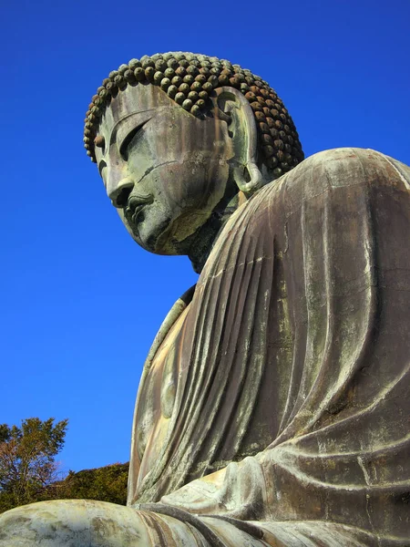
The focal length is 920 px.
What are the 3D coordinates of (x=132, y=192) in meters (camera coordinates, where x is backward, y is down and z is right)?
(-6.87, -0.60, -0.54)

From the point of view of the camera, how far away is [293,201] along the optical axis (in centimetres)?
589

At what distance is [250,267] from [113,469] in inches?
616

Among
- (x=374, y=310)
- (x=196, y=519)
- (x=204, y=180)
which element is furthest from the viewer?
(x=204, y=180)

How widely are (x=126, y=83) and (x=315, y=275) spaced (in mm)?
2557

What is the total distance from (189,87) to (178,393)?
96.4 inches

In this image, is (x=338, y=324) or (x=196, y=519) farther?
(x=338, y=324)

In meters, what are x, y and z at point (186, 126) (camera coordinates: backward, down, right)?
(-6.83, -1.10, -0.14)

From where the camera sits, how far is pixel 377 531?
4.39 m

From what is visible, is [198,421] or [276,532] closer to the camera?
[276,532]

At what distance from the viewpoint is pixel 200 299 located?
6.00 meters

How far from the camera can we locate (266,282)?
19.0ft

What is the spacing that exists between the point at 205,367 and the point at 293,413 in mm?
751

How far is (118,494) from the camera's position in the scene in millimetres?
18031

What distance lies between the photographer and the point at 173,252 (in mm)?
7105

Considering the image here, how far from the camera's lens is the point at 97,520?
386 centimetres

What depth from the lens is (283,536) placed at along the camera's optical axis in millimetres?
4180

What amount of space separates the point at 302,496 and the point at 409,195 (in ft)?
6.79

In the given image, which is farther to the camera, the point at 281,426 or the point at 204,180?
the point at 204,180

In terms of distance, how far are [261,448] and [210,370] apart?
0.60 metres

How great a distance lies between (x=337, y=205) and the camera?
5.62 metres

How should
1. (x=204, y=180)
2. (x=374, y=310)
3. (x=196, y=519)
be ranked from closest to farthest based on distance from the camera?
(x=196, y=519) → (x=374, y=310) → (x=204, y=180)

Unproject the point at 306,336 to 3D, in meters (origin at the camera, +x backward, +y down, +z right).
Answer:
(-5.41, 0.37, 0.60)
